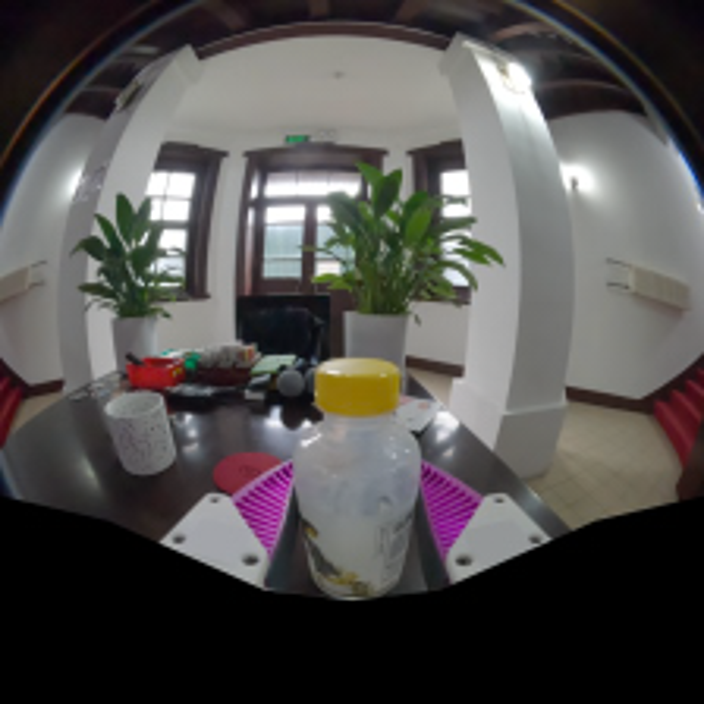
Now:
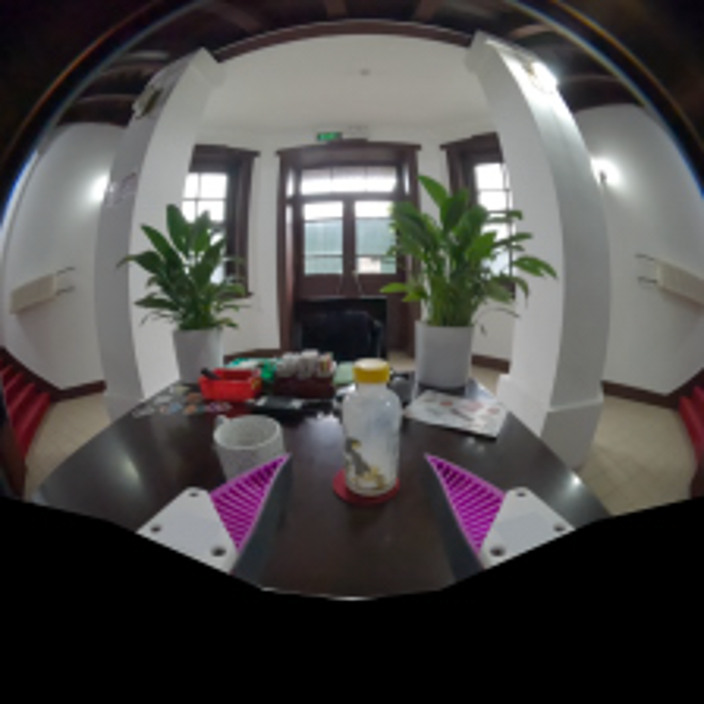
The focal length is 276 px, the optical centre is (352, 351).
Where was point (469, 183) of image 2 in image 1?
[434, 190]
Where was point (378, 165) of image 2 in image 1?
[344, 169]
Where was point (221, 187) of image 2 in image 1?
[188, 186]
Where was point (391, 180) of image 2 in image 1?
[355, 186]
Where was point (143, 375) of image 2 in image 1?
[94, 371]
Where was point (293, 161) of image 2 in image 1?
[260, 163]
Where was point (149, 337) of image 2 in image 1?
[102, 331]
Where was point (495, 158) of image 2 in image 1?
[461, 165]
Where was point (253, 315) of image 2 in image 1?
[209, 317]
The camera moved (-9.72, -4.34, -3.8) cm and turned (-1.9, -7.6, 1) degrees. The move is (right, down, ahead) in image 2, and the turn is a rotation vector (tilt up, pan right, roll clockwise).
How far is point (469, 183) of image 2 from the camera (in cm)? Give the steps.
In image 1: (434, 190)
Lens distortion: too large to triangulate
Depth by eye ≈ 282.2 cm
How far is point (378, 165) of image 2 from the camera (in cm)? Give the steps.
In image 1: (344, 169)
Lens distortion: too large to triangulate
Depth by eye ≈ 319.7 cm
